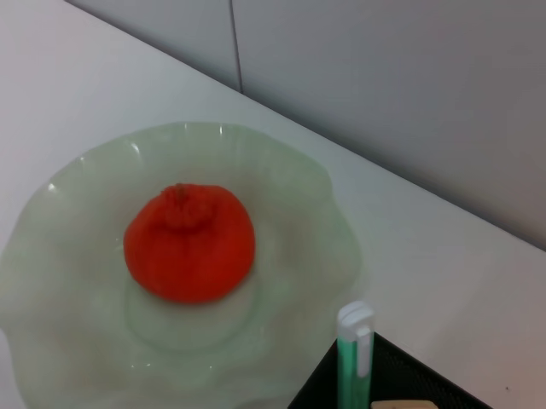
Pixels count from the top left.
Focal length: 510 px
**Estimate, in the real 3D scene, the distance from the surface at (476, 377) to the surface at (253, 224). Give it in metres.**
0.171m

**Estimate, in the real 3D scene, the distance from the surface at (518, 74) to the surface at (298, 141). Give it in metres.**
0.175m

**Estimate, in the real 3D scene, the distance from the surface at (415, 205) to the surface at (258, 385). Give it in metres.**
0.174m

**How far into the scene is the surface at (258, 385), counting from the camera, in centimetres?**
31.0cm

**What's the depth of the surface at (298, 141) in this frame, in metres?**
0.428m

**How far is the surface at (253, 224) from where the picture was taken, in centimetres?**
36.5cm

